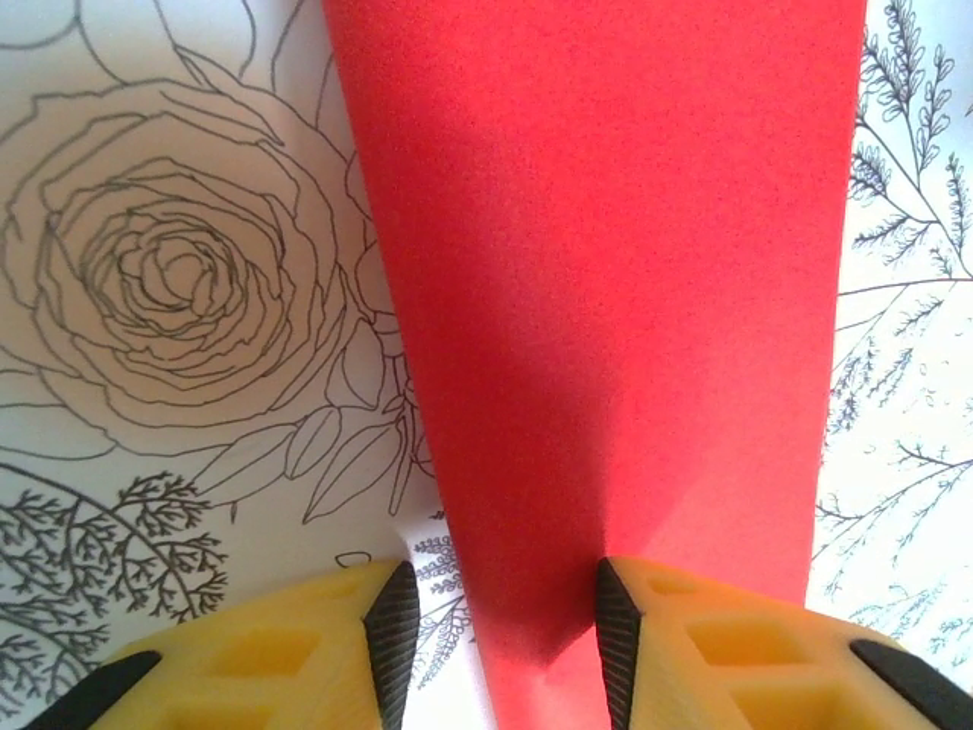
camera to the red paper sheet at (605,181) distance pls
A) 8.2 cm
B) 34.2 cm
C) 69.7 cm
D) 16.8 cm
A) 8.2 cm
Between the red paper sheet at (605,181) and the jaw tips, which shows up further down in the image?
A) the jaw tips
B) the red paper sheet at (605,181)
A) the jaw tips
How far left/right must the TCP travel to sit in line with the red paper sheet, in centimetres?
1.4 cm to the right
